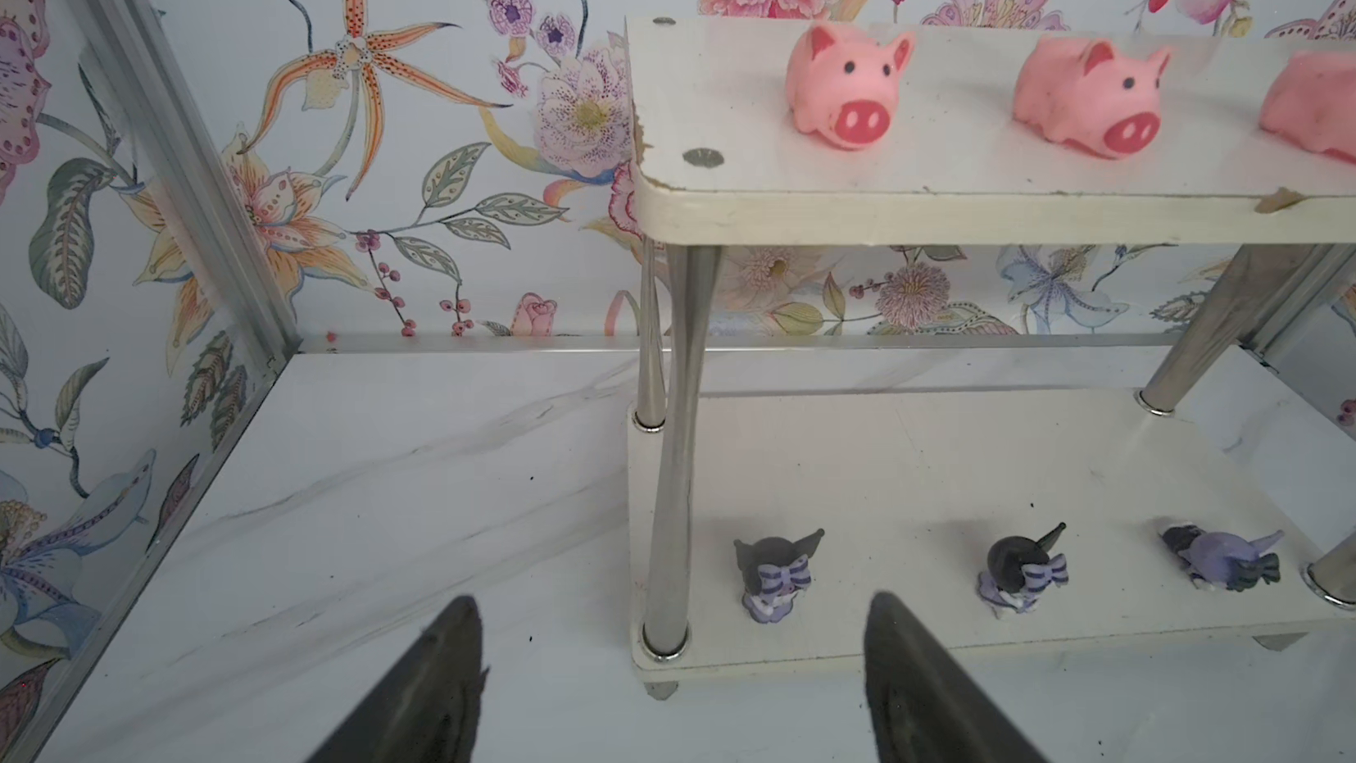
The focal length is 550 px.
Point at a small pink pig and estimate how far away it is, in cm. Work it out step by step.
Pixel: (844, 71)
Edges: (788, 65), (898, 97)
Apparent span = √((898 - 788)² + (97 - 65)²) = 115 px
True span ≈ 3.4 cm
Depth = focal length × true span / apparent span = 550 × 3.4 / 115 = 16.3 cm
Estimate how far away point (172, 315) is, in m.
0.492
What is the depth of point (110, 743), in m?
0.329
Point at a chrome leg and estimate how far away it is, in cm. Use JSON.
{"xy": [691, 262], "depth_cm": 16.6}
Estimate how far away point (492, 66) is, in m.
0.485
